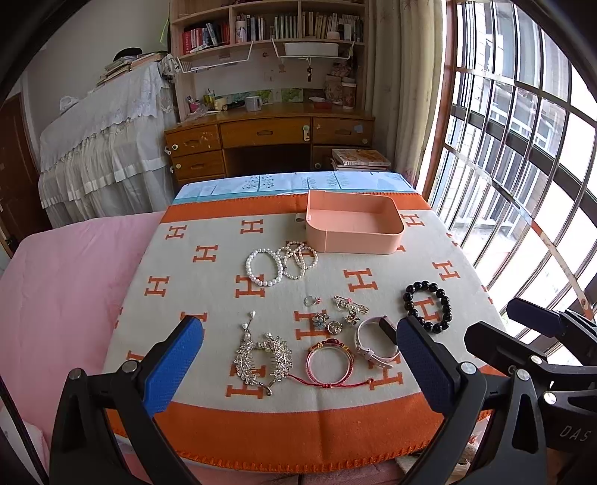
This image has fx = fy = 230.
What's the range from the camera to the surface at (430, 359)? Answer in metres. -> 0.074 m from the camera.
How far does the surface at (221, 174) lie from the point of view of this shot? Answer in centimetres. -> I'd estimate 125.7 cm.
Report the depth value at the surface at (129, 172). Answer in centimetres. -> Maybe 106.1 cm.
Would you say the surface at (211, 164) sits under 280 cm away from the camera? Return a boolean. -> true
